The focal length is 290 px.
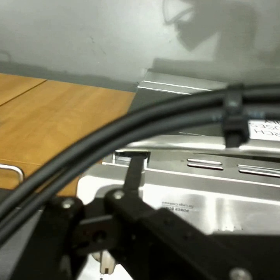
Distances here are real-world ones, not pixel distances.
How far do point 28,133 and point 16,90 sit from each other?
1.223 feet

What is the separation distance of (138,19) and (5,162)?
2.610 feet

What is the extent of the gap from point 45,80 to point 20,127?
476 millimetres

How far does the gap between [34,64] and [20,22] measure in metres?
0.171

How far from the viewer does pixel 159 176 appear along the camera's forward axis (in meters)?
0.339

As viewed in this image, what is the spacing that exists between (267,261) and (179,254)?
0.028 metres

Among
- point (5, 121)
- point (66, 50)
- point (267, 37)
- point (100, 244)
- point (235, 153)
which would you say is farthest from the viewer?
point (66, 50)

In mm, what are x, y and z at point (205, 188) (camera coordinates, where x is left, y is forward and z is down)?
(-76, 324, 56)

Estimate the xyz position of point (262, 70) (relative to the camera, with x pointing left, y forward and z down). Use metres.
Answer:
(-0.504, 1.126, -0.286)

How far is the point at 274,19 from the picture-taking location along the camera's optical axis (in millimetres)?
1038

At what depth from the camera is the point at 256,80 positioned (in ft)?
3.766

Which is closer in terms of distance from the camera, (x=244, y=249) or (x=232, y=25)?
(x=244, y=249)

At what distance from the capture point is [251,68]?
1.130 metres

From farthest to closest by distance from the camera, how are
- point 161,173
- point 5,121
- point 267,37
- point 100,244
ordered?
point 267,37 → point 5,121 → point 161,173 → point 100,244

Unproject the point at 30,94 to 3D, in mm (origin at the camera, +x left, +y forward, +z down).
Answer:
(358, 988, -150)

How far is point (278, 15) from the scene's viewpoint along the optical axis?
3.379ft

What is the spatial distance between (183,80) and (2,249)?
0.878 m

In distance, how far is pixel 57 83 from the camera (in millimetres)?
1151

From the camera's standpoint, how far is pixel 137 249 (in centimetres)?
10.1

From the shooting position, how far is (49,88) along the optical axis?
1.075 meters

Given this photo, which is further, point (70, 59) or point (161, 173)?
point (70, 59)

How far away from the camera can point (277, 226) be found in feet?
1.036
